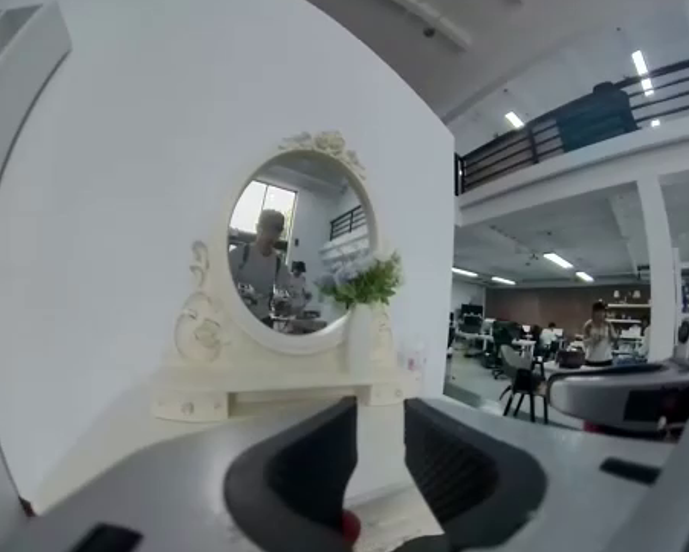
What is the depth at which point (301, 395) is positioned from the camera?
0.616 m

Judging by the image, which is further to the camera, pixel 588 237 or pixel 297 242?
pixel 588 237

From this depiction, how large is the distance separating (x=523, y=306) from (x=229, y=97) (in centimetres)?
650.9

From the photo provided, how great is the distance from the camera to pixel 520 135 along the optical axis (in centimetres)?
231.2

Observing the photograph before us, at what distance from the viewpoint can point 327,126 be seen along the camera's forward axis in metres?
0.727

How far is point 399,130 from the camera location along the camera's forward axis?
0.877m

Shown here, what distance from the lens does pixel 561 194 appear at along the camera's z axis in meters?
1.711

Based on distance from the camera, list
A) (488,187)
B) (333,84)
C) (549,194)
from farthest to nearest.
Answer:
(488,187) → (549,194) → (333,84)

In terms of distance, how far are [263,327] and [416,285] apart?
561 mm

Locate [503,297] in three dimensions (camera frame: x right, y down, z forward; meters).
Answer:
(4.237, 0.561, 5.280)

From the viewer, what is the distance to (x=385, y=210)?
80.8cm

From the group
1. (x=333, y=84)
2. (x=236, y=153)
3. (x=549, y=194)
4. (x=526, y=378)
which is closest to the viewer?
(x=236, y=153)

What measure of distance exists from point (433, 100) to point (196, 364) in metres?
5.365

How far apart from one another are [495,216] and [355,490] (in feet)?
10.416

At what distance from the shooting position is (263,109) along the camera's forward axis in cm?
64.1

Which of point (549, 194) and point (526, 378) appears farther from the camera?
point (549, 194)

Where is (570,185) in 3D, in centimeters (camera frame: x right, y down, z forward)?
(225.2, -96.9, 160.5)

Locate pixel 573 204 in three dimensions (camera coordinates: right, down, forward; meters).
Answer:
(2.421, -0.822, 1.712)

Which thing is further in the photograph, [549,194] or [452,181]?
[549,194]

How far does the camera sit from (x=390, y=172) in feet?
2.743

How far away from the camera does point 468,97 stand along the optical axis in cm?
304.0

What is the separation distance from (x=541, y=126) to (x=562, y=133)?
354 mm

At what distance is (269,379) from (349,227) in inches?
20.36
